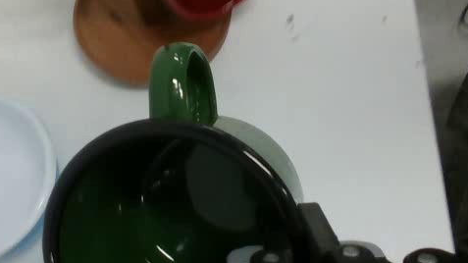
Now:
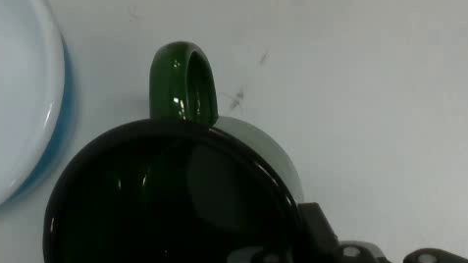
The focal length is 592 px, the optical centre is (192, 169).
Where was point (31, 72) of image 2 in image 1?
[29, 172]
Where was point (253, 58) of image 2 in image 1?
hidden
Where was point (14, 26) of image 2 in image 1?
[20, 144]
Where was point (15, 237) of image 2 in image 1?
out of view
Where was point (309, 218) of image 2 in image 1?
on the gripper
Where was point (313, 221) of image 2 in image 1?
on the gripper
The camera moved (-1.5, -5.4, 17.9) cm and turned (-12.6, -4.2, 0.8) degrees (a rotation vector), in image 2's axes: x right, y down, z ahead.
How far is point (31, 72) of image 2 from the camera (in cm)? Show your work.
Same point in image 1: (29, 172)
Lens distortion: small
Corrected for the turn = (29, 172) rotated by (12.6, 4.2, -0.8) degrees = (71, 43)
Parallax in x = 71 - 31 = 40 px
Pixels from centre = 71 - 192 = -121 px
Depth = (focal length * move right - pixels from centre * move ahead) / parallax = (592 * (-1.5) - (-121) * 17.9) / 40 = (-888 - (-2165.9)) / 40 = 1277.9 / 40 = 31.9 cm
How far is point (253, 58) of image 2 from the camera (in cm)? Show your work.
Same point in image 1: hidden, so can't triangulate
Depth by eye: about 31.7 cm
